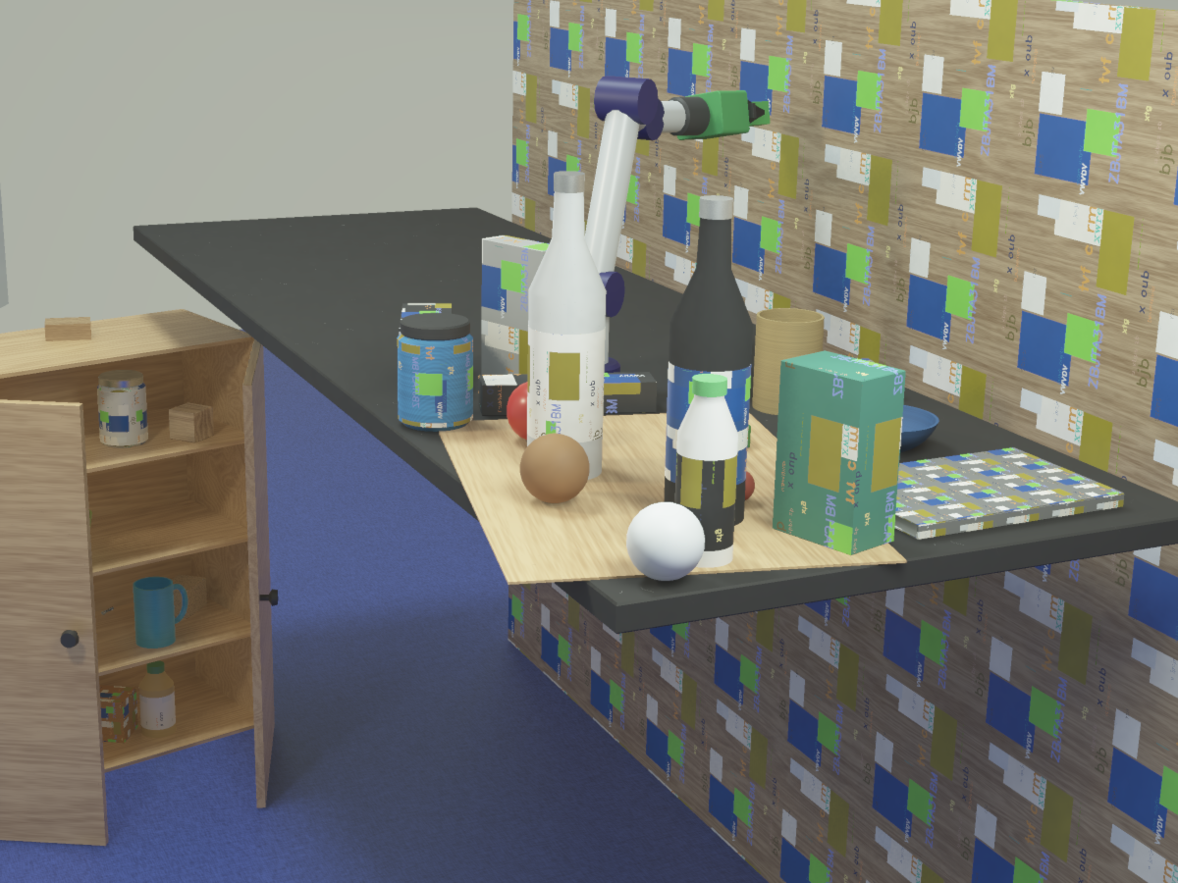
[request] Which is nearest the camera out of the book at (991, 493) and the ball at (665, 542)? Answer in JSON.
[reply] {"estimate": "ball"}
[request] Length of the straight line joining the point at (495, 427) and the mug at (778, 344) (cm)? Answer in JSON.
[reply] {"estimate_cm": 33}
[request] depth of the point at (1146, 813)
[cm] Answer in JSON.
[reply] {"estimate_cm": 203}
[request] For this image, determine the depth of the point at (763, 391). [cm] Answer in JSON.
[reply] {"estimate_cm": 210}
